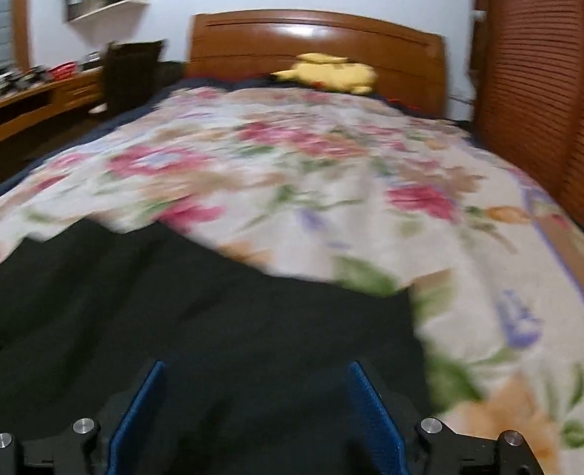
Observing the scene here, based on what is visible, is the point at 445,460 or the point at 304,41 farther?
the point at 304,41

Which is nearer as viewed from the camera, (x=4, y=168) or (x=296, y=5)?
(x=4, y=168)

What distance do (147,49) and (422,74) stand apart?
1.359 m

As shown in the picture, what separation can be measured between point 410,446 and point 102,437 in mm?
81

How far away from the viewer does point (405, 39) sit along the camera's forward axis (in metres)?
1.350

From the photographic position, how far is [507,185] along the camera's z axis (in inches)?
20.41

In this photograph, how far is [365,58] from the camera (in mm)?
1413

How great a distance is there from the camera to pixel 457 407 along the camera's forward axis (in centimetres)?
18.6

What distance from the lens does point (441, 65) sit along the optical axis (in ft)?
4.502

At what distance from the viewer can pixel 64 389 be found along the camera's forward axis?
0.486 feet

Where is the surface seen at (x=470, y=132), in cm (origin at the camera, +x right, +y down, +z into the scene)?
(82.7, -49.5, 121.6)

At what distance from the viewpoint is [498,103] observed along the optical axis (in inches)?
37.34

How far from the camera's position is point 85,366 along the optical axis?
0.556 feet

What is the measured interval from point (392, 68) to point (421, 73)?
160 mm

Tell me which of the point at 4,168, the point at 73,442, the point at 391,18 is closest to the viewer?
the point at 73,442

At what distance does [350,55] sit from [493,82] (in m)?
0.743

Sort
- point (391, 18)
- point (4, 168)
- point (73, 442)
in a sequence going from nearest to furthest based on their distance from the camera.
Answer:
point (73, 442) → point (4, 168) → point (391, 18)

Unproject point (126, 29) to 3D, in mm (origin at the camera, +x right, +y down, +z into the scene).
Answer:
(-968, -1338, 1433)

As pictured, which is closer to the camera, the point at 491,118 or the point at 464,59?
the point at 491,118

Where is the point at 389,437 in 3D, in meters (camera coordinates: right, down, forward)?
(0.029, 0.054, 0.071)

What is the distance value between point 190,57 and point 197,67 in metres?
0.082

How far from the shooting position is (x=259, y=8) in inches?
54.23

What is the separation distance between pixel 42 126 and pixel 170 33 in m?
0.901
